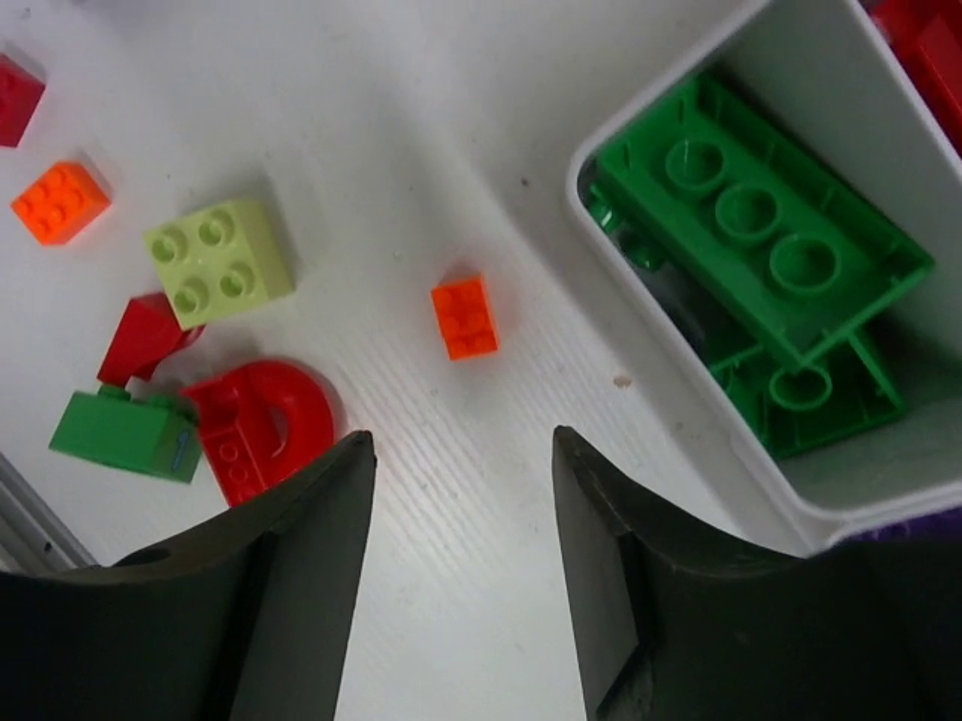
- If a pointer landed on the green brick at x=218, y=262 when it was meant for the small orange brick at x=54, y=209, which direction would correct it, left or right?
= left
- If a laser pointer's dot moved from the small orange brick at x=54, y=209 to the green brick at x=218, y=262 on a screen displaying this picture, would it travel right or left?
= right
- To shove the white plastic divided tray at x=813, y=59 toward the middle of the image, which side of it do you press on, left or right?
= right
